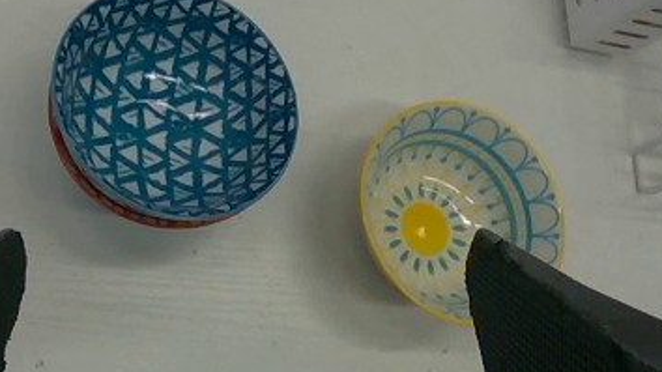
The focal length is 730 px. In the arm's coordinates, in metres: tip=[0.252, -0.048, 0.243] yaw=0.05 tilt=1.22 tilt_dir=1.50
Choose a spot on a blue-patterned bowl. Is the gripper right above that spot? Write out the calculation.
Blue-patterned bowl: pixel (176, 107)
Spot straight below the gripper: (114, 368)
Error right in the image ≈ 0.021 m
Error up in the image ≈ 0.130 m
Image right, in the arm's axes = (cos(yaw), sin(yaw)) = (cos(0.05), sin(0.05)) = (0.999, 0.050)
Image up, in the arm's axes = (-sin(yaw), cos(yaw)) = (-0.050, 0.999)
Move = error right × image right + error up × image up = 0.021 × (0.999, 0.050) + 0.130 × (-0.050, 0.999) = (0.014, 0.131) m
New position = tip + move = (0.252, -0.048) + (0.014, 0.131) = (0.266, 0.083) m
Distance to move = √(0.014² + 0.131²) = 0.132 m
Lined up (within 0.02 m)? 0.132 ≥ 0.02, so no
